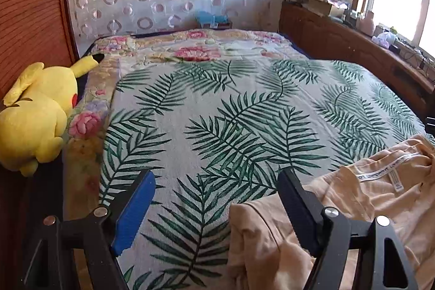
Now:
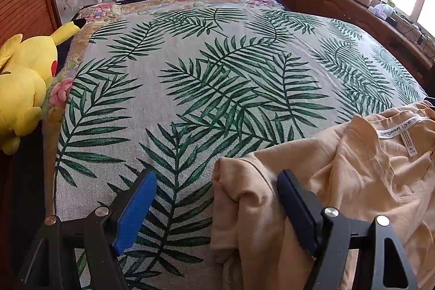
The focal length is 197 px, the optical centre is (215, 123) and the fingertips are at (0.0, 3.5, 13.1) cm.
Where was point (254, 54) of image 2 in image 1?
[263, 110]
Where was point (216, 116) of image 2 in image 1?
[232, 169]
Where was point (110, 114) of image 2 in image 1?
[146, 163]
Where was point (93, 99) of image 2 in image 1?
[129, 148]
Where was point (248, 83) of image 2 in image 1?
[257, 139]
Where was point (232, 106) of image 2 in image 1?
[244, 161]
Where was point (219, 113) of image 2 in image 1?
[234, 167]
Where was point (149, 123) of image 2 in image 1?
[180, 174]
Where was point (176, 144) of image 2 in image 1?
[202, 191]
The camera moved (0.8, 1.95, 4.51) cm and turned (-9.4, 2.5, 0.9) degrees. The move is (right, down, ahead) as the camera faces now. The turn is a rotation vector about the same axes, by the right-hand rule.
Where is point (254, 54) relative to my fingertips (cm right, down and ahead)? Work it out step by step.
Same point in image 1: (263, 110)
Lens distortion: too large to triangulate
Estimated depth ≈ 21.8 cm
Right of the camera ≈ 4.5 cm
Down from the camera ≈ -8.1 cm
From the fingertips = (right, down, depth) - fingertips = (4.5, -8.1, 21.8) - (0.0, 3.5, 13.1) = (4.5, -11.6, 8.7) cm
Would closing now pinch that exact spot? no
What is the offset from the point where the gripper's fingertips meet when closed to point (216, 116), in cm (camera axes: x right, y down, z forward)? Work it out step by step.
Same point in image 1: (232, 169)
Lens distortion: small
With the camera's turn undone = (232, 169) rotated by (9.4, -2.5, -0.9) degrees = (223, 136)
Shift in y = 136 - 116 = 20 px
Pixels from centre = 136 - 123 = 13 px
Depth = (focal length × move down - pixels from centre × move ahead) / shift = (197 × 1.95 - 13 × 4.51) / 20 = (384.15 - 58.63) / 20 = 325.52 / 20 = 16.3 cm
Right of the camera = (x - centre x) × depth / focal length = (216 - 215) × 16.3 / 197 = 0.1 cm
Down from the camera = (y - centre y) × depth / focal length = (116 - 123) × 16.3 / 197 = -0.6 cm
From the fingertips = (right, down, depth) - fingertips = (0.1, -0.6, 16.3) - (0.0, 3.5, 13.1) = (0.1, -4.1, 3.2) cm
Would closing now pinch that exact spot? no
